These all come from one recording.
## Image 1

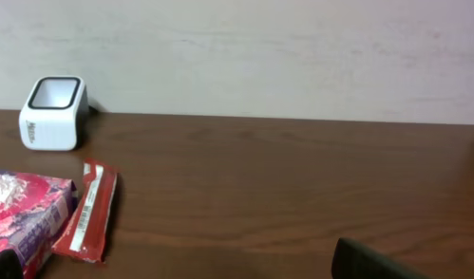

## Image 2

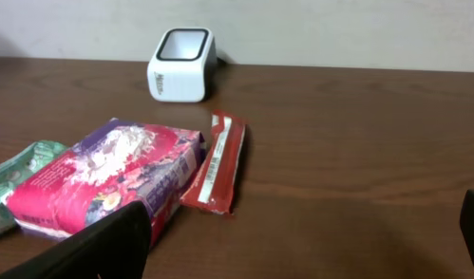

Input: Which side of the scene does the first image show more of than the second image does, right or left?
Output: right
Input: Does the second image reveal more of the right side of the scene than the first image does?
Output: no
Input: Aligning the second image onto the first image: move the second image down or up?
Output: down
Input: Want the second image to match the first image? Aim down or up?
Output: up
